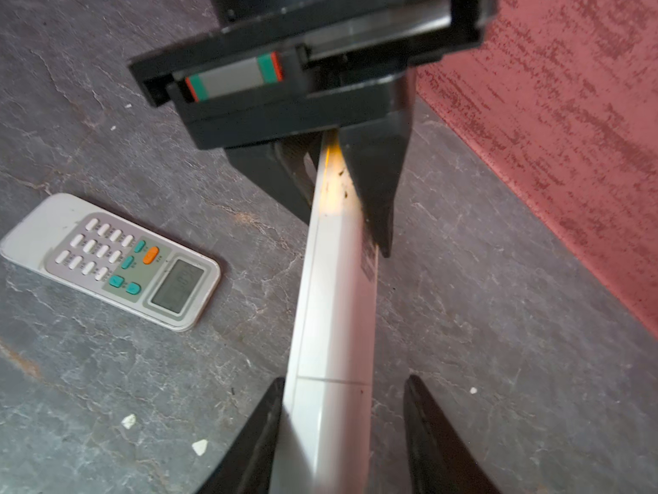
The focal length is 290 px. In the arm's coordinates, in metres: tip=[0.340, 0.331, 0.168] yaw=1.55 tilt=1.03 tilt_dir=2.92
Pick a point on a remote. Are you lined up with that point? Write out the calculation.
Remote: pixel (337, 313)
Going straight down, the gripper lands at: (338, 395)
Gap right in the picture: about -0.005 m
Gap up in the picture: about 0.021 m
Picture right, in the arm's axes = (cos(yaw), sin(yaw)) = (cos(1.55), sin(1.55)) = (0.021, 1.000)
Picture up, in the arm's axes = (-sin(yaw), cos(yaw)) = (-1.000, 0.021)
Move = gap right * picture right + gap up * picture up = -0.005 * (0.021, 1.000) + 0.021 * (-1.000, 0.021) = (-0.021, -0.005) m
Target = tip + move = (0.340, 0.331) + (-0.021, -0.005) = (0.319, 0.326) m
Distance to move = sqrt((-0.021)^2 + (-0.005)^2) = 0.022 m
Lined up (within 0.02 m)? 0.022 >= 0.02, so no
